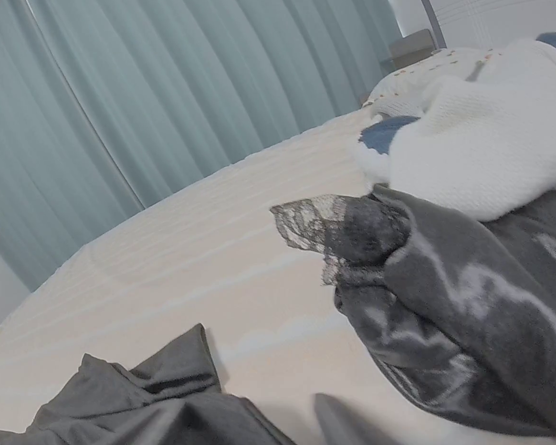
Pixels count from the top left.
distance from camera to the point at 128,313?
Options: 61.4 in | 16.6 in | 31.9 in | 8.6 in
8.6 in
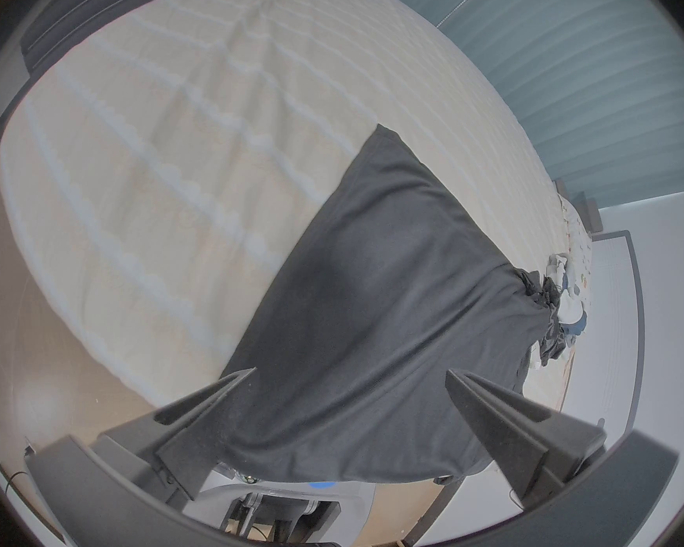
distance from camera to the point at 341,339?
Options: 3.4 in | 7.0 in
7.0 in
